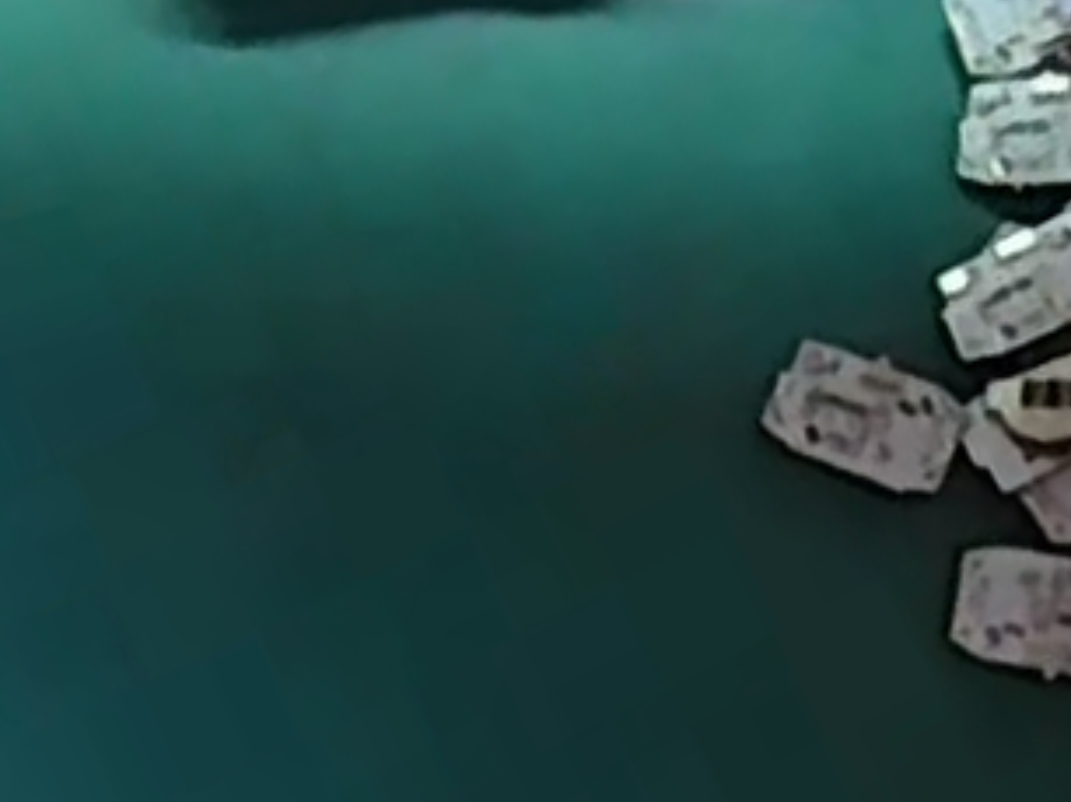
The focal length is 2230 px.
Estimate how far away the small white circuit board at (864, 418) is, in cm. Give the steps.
Endpoints: (773, 382), (957, 454)
Actual size ~ 3.2 cm
Size in the image = sqrt((957 - 773)**2 + (454 - 382)**2) = 198 px
Distance = focal length * actual size / size in the image = 2230 * 3.2 / 198 = 36.0 cm
